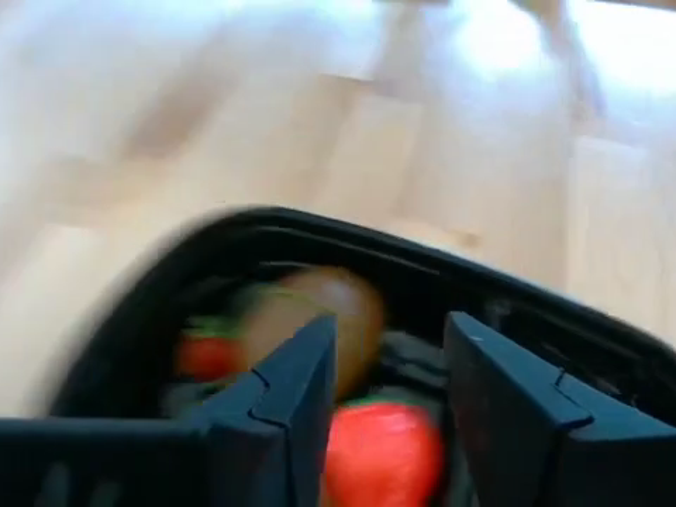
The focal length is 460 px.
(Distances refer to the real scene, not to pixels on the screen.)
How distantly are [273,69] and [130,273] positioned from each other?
195 mm

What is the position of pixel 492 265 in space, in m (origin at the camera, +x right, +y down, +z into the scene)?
(0.083, 0.006, 0.243)

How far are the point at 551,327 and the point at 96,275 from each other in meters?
0.217

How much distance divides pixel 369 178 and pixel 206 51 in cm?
18.6

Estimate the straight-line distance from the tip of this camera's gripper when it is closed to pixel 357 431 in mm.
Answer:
61

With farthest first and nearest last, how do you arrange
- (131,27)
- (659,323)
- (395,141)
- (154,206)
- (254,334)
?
(131,27) > (395,141) > (154,206) > (659,323) > (254,334)

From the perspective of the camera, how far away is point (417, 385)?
0.185 meters

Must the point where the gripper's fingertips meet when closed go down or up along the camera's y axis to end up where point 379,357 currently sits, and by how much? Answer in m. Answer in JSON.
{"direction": "down", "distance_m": 0.023}

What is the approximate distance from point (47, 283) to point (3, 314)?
23 mm

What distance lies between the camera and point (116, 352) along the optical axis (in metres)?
0.171

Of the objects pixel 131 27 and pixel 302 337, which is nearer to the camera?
pixel 302 337

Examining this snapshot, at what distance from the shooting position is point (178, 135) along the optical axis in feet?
0.987

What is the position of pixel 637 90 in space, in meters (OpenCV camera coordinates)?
(0.223, -0.121, 0.335)

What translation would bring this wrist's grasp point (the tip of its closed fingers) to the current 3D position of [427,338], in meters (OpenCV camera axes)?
(0.027, 0.016, 0.084)

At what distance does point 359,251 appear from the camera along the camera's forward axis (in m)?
0.195

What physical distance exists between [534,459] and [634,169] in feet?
0.949

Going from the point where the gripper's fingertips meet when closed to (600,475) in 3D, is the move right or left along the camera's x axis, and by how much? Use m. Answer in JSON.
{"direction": "right", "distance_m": 0.018}

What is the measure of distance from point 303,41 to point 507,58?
16.3cm

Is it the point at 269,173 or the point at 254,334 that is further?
the point at 269,173

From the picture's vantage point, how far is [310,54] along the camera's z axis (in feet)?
1.179

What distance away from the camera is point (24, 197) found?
0.877 ft

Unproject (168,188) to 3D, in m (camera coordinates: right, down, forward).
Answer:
(-0.101, -0.039, 0.273)

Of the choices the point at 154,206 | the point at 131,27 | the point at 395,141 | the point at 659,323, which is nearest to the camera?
the point at 659,323

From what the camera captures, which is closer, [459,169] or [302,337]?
[302,337]

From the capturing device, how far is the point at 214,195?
0.270m

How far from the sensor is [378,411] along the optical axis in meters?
0.162

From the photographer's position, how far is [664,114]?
0.319m
